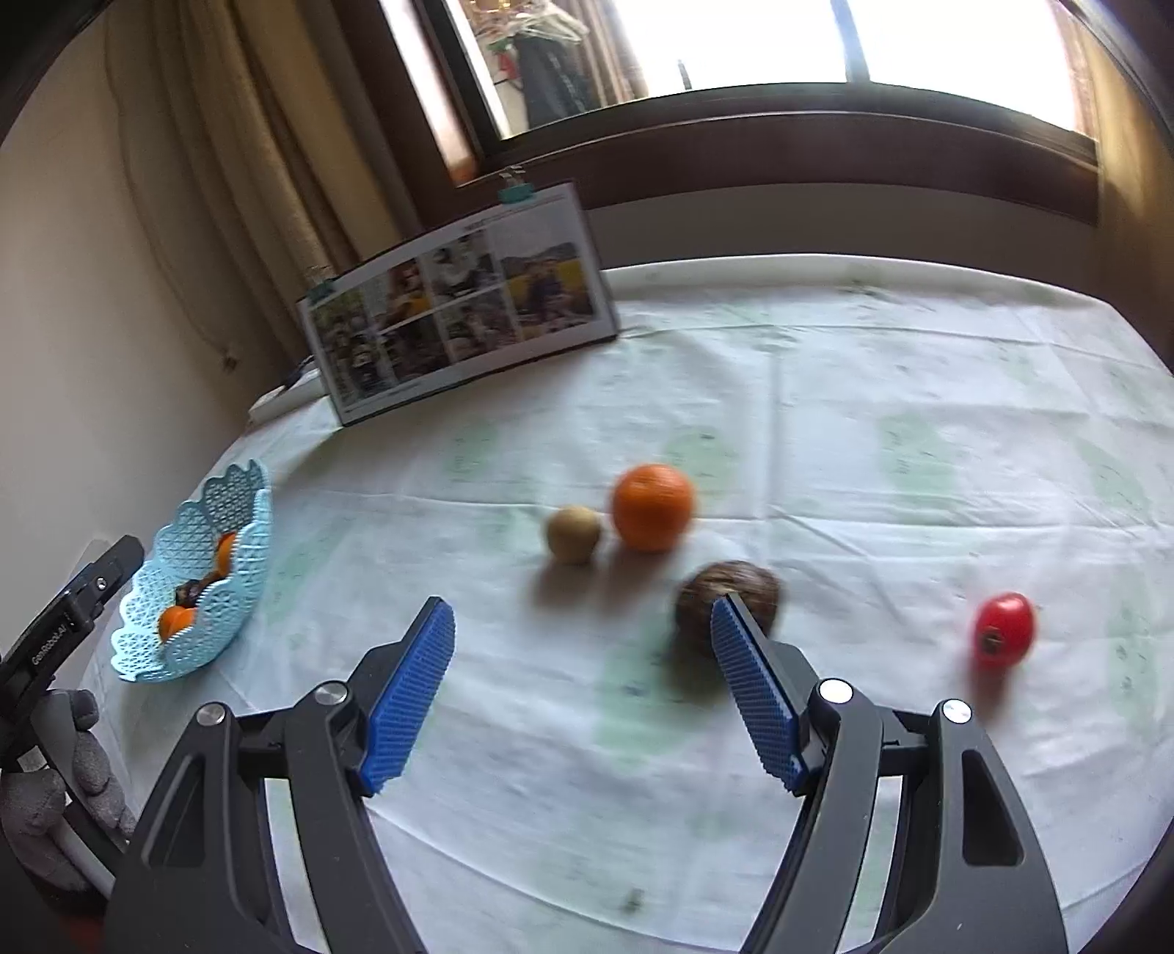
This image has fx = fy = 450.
**Question:** If a tool must reach the small beige fruit @ (572, 528) from the side facing the dark rough fruit @ (756, 584), is that right or left, from the camera's view?
**Answer:** Right

**Question:** A tray lid slides in from the camera's right side. Which is hidden first: the small beige fruit @ (572, 528) or the dark rough fruit @ (756, 584)?
**Answer:** The dark rough fruit

